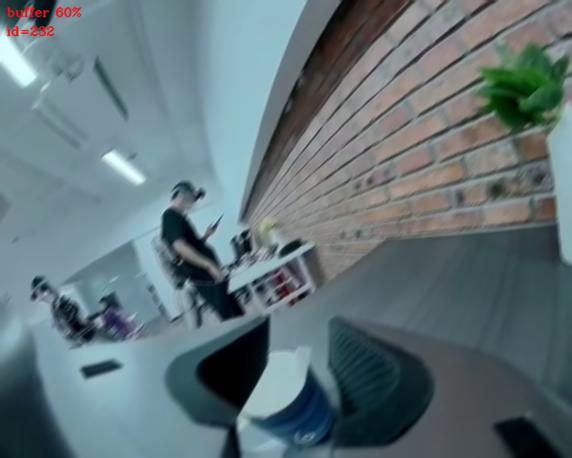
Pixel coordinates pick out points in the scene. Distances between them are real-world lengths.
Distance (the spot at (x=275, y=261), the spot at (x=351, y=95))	1.007 m
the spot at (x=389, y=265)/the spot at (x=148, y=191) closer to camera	The spot at (x=389, y=265)
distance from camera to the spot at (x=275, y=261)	1.169 m
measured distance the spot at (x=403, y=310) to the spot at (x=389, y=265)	0.180 m
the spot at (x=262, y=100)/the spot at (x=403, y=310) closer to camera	The spot at (x=403, y=310)
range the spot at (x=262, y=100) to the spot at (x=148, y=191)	4.358 m
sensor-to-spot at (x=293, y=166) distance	0.966 m
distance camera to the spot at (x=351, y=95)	0.443 m
